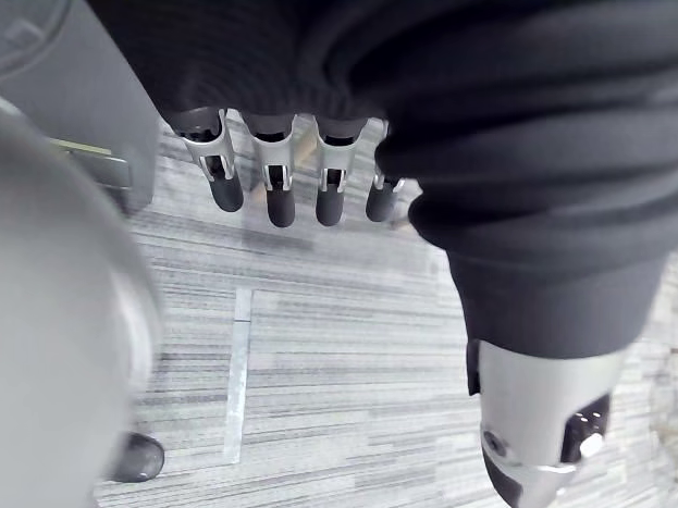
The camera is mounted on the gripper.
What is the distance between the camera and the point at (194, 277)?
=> The point at (194, 277) sits about 583 millimetres away.
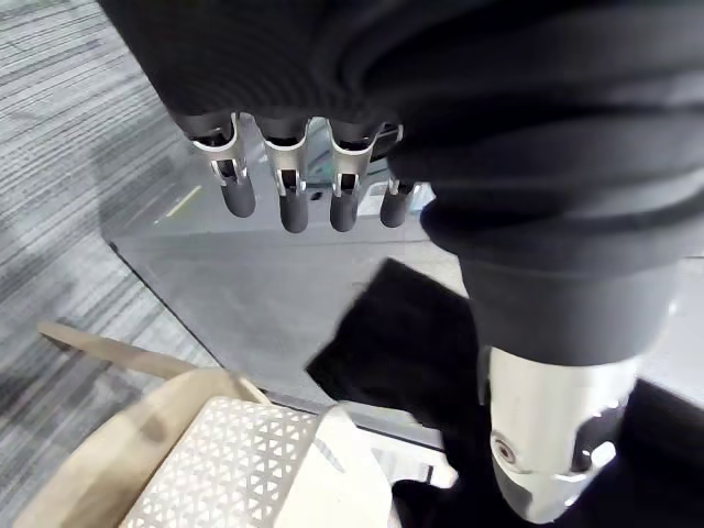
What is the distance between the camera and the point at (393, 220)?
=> The point at (393, 220) sits about 158 millimetres away.
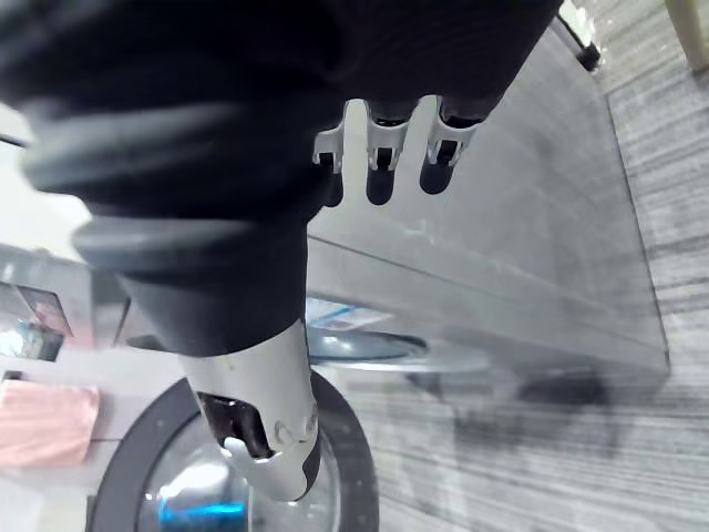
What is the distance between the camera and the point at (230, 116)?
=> The point at (230, 116) sits about 48 millimetres away.
